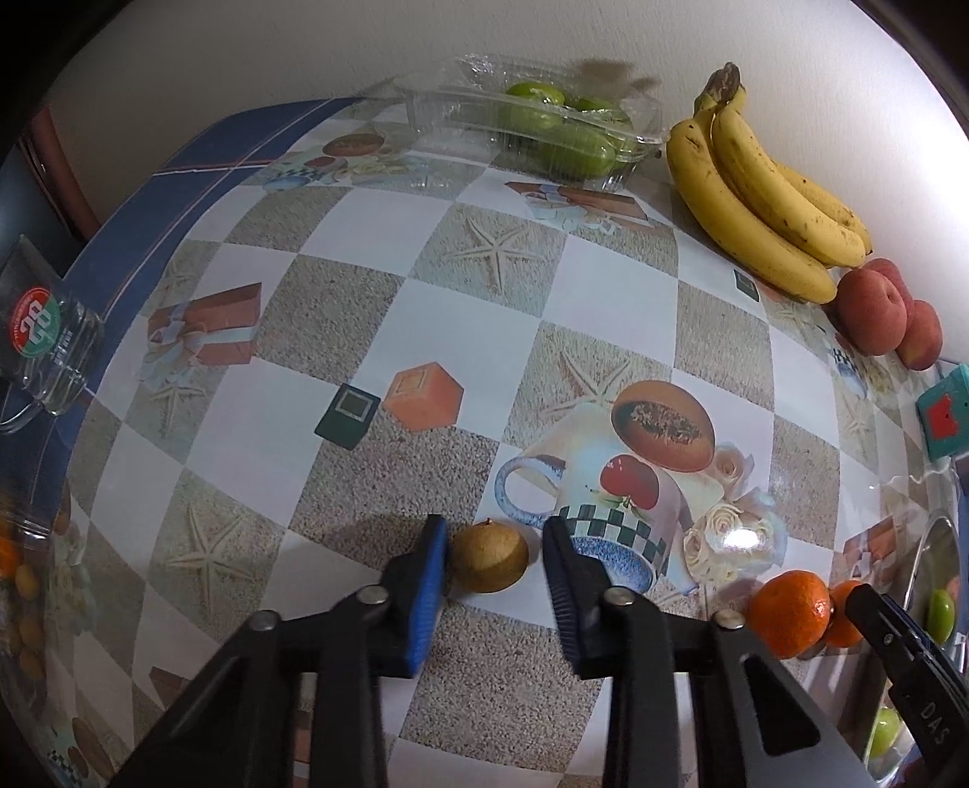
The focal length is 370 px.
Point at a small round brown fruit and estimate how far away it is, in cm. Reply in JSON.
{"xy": [489, 558], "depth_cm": 10.8}
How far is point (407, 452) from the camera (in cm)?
14.1
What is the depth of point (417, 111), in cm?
19.9
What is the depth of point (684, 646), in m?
0.063
